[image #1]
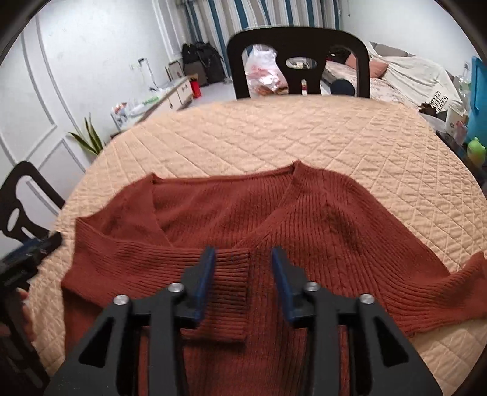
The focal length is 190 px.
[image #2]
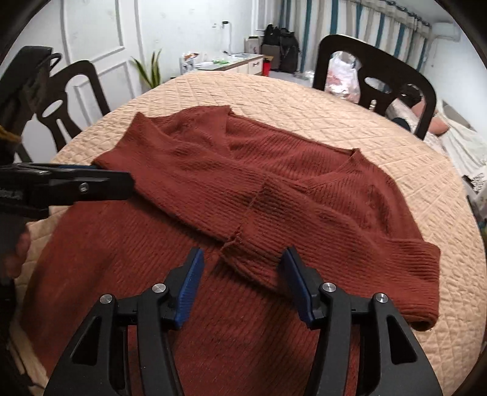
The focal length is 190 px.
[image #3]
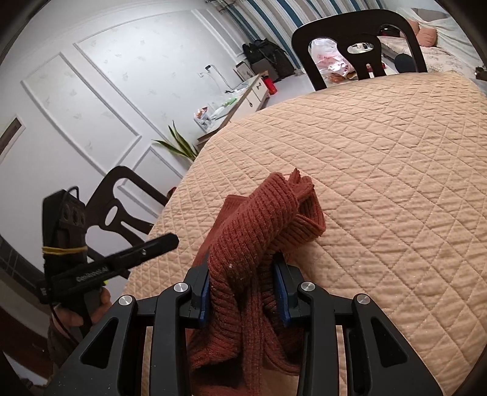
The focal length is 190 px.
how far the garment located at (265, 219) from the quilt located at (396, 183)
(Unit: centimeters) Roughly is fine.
Between the garment located at (265, 219) and the quilt located at (396, 183), the distance is 17 centimetres.
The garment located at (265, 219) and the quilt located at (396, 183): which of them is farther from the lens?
Looking at the garment located at (265, 219) and the quilt located at (396, 183), the one further back is the quilt.
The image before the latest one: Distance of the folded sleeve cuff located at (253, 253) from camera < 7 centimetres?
no
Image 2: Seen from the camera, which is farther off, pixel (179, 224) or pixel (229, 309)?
Comparing pixel (229, 309) and pixel (179, 224), the more distant object is pixel (179, 224).
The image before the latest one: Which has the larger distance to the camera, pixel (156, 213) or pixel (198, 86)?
Of pixel (156, 213) and pixel (198, 86), the one farther from the camera is pixel (198, 86).
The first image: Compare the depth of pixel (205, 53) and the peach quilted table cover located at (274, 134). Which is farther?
When pixel (205, 53) and the peach quilted table cover located at (274, 134) are compared by camera distance, the farther is pixel (205, 53).
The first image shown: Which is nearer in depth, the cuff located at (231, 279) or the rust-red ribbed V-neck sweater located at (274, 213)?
Between the cuff located at (231, 279) and the rust-red ribbed V-neck sweater located at (274, 213), the one more in the foreground is the cuff.
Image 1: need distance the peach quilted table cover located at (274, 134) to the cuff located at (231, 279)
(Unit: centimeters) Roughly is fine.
Measured in 3D, the distance from the peach quilted table cover located at (274, 134) to the cuff located at (231, 279) is 21 centimetres.
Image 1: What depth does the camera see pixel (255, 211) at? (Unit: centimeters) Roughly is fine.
Pixel (255, 211) lies at roughly 17 centimetres from the camera.
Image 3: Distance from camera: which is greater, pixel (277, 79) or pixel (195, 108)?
Of the pair pixel (277, 79) and pixel (195, 108), the one farther out is pixel (277, 79).
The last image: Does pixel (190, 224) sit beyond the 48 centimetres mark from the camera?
no
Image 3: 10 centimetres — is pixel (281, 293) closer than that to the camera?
yes
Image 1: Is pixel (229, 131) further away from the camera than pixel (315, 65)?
no
